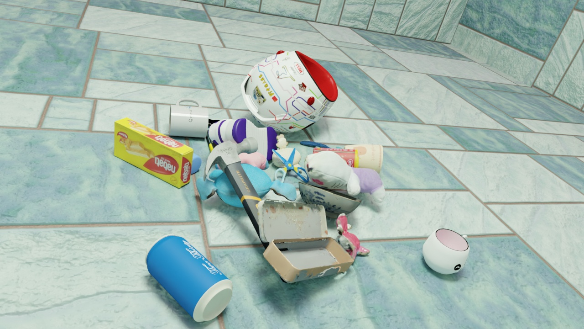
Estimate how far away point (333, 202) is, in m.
0.927
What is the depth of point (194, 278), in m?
0.645
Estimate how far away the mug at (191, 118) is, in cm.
115.2
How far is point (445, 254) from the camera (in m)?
0.865
